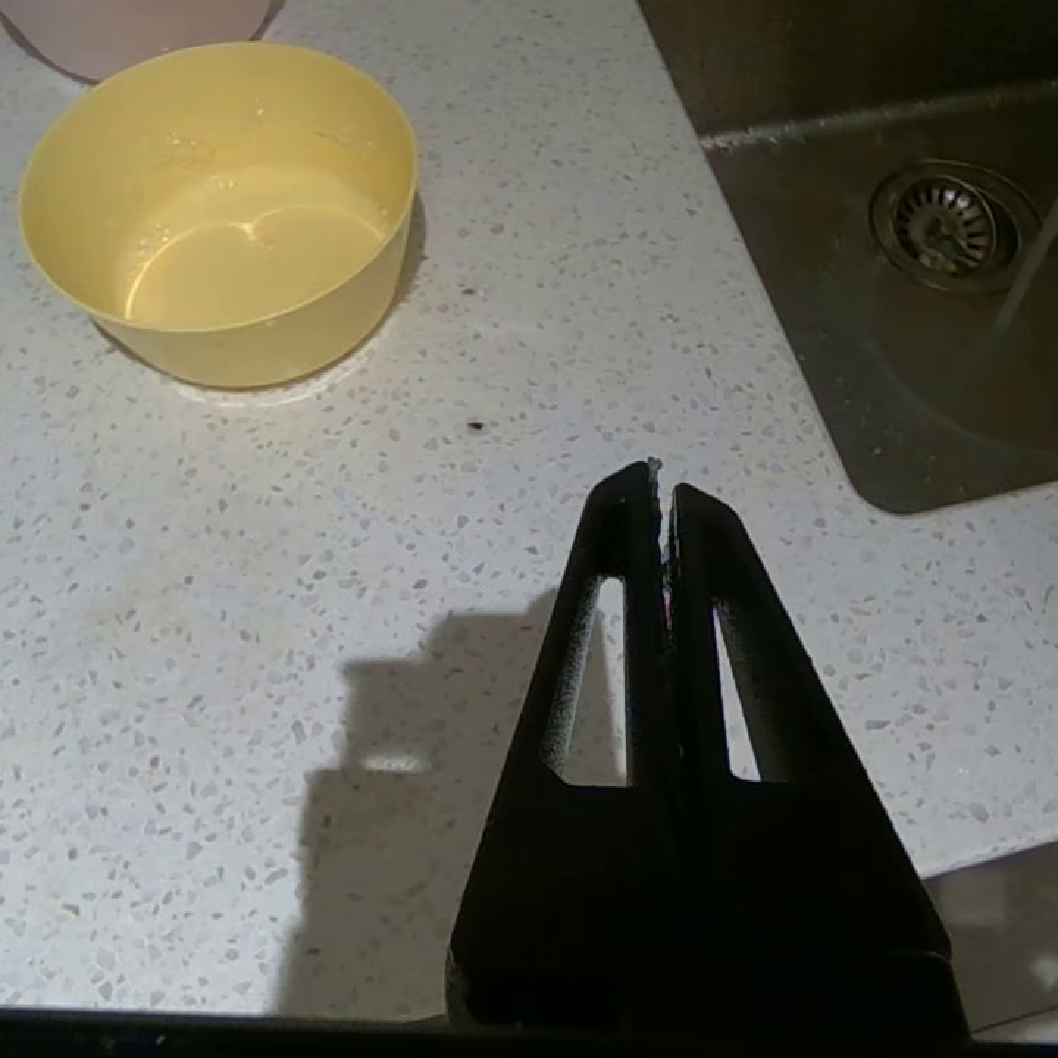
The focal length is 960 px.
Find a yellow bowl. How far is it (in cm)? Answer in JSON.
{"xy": [221, 207], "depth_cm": 35.8}
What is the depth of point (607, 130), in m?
0.382
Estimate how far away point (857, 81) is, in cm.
68.0
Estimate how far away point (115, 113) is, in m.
0.337
